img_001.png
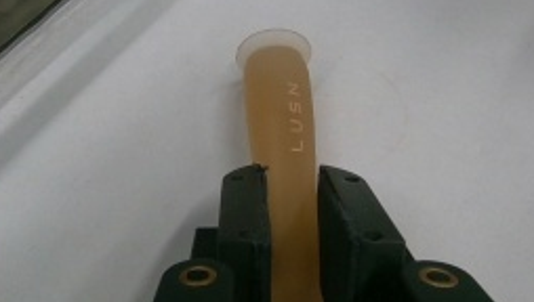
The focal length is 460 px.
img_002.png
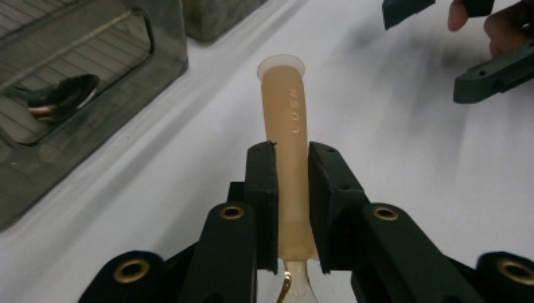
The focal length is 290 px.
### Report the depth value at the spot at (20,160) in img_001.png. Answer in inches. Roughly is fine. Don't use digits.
Five inches

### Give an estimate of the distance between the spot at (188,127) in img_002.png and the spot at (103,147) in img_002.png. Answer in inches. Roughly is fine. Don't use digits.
Two inches

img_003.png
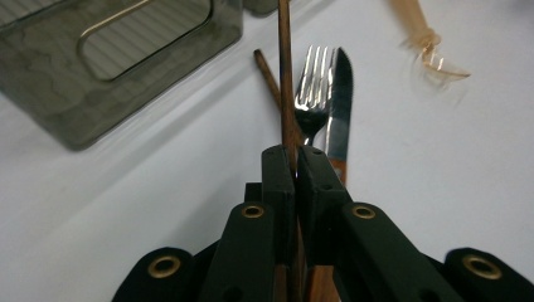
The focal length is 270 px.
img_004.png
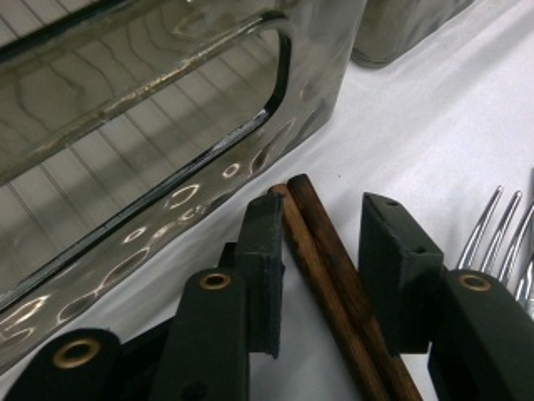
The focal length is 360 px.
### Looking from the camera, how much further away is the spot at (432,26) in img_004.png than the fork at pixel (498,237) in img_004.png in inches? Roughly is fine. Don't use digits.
One inch

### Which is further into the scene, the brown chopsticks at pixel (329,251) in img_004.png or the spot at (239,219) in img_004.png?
The spot at (239,219) in img_004.png

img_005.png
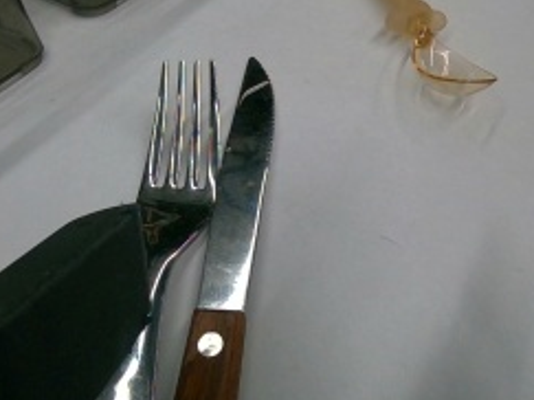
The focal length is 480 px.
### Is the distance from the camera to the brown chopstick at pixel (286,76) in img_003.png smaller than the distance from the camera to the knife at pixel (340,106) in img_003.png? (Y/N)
Y

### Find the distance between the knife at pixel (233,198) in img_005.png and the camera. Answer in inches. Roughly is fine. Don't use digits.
Six inches

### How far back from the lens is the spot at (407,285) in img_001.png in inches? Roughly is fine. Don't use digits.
Three inches

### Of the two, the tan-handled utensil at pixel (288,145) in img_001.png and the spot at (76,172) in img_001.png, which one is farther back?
The spot at (76,172) in img_001.png

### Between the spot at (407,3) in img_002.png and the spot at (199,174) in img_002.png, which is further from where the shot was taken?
The spot at (407,3) in img_002.png

